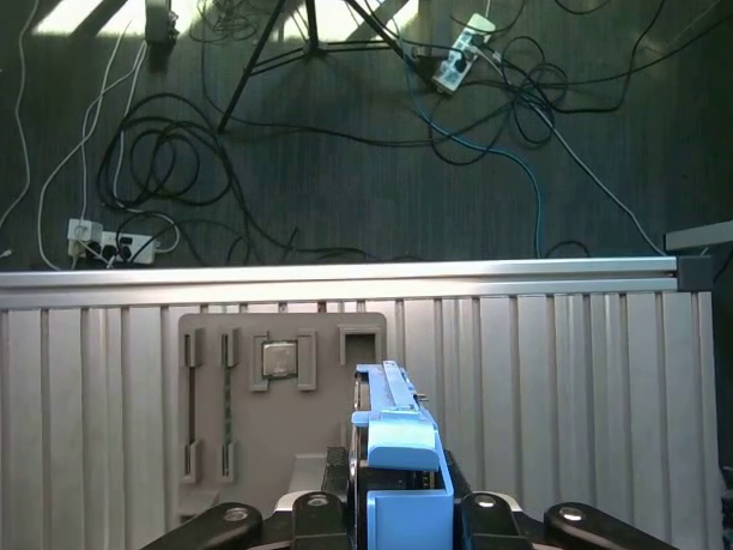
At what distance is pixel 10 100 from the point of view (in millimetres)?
1338

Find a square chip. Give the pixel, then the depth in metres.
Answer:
(279, 360), 0.466 metres

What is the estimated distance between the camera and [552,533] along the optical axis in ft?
0.338

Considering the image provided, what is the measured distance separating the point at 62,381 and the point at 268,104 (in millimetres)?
1060

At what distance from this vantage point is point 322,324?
1.564 feet

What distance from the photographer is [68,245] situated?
1.315m

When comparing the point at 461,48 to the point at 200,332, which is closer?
the point at 200,332

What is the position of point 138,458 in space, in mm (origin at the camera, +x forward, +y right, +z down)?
(471, -231, 186)

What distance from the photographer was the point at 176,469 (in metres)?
0.472

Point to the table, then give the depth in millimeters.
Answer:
(581, 388), 497 millimeters

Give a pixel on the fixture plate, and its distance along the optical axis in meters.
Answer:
(295, 436), 0.469 meters

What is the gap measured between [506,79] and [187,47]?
36.28 inches

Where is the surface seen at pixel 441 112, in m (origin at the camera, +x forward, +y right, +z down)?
(1.376, 0.216, -0.470)

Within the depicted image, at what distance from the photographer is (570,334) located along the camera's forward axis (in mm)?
499

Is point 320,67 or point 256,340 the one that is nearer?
point 256,340

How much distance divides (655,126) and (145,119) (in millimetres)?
1481

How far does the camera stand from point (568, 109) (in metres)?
1.388

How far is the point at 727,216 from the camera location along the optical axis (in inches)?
54.69

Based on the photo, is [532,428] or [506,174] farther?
[506,174]

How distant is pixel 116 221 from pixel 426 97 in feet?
3.112
